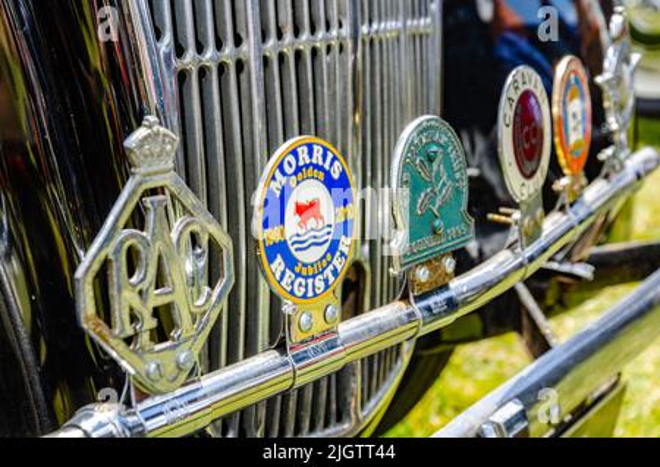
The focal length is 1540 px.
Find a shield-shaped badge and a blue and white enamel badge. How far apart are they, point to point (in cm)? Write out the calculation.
Shield-shaped badge: at (429, 201), depth ≈ 87.6 cm
Blue and white enamel badge: at (305, 221), depth ≈ 79.0 cm
Difference across the image ≈ 7.0 cm
Depth difference = 87.6 − 79.0 = 8.6 cm
Distance = √(difference across the image² + depth difference²) = √(7.0² + 8.6²) = 11.1 cm
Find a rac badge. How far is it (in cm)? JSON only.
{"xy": [156, 270], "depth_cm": 73.5}
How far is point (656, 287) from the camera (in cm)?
109.2
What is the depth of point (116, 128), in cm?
78.4
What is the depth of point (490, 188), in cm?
110.9
